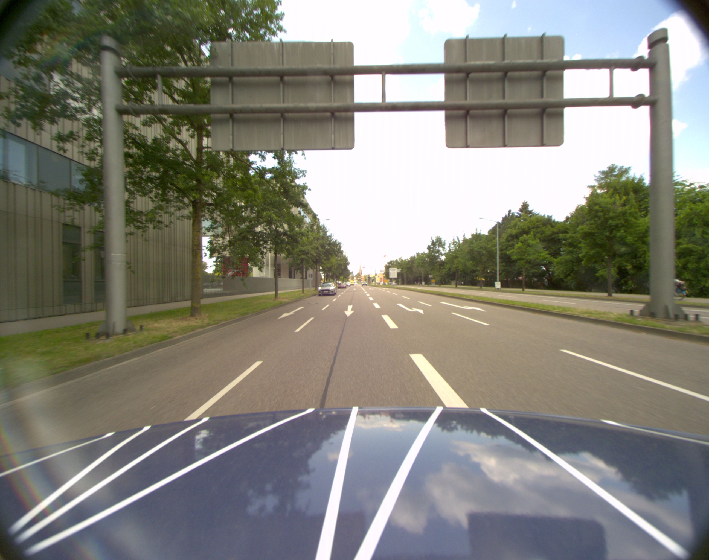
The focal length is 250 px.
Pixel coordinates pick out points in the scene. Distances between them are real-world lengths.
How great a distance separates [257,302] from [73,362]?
14725mm

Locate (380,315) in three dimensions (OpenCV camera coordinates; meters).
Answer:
(1.11, 1.51, 11.51)

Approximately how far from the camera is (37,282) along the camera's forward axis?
10.3 metres

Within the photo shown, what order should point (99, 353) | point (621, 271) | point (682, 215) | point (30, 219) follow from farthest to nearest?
1. point (621, 271)
2. point (682, 215)
3. point (30, 219)
4. point (99, 353)

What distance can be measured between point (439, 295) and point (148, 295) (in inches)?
834

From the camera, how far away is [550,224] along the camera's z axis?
38098 millimetres

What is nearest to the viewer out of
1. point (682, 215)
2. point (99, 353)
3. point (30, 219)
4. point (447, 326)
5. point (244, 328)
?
point (99, 353)

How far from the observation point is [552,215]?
3785cm

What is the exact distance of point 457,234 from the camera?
50.4 m

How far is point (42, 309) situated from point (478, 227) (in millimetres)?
43872

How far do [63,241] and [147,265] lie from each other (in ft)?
14.8

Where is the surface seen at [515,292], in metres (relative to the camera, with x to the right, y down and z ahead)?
(18.40, 1.13, 28.73)

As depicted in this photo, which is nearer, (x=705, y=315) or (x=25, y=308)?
(x=25, y=308)

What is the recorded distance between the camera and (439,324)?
342 inches

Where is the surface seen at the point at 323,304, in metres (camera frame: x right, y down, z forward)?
(-2.34, 1.57, 17.76)

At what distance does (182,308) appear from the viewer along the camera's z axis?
14.5 m

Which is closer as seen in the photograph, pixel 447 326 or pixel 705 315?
pixel 447 326

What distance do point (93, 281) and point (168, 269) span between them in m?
5.10

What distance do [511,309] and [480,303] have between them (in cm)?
294

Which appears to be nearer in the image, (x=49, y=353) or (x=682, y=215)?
(x=49, y=353)

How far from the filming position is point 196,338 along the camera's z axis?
300 inches

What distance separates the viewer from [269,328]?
364 inches

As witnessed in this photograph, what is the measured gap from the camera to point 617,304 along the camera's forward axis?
15.5 m
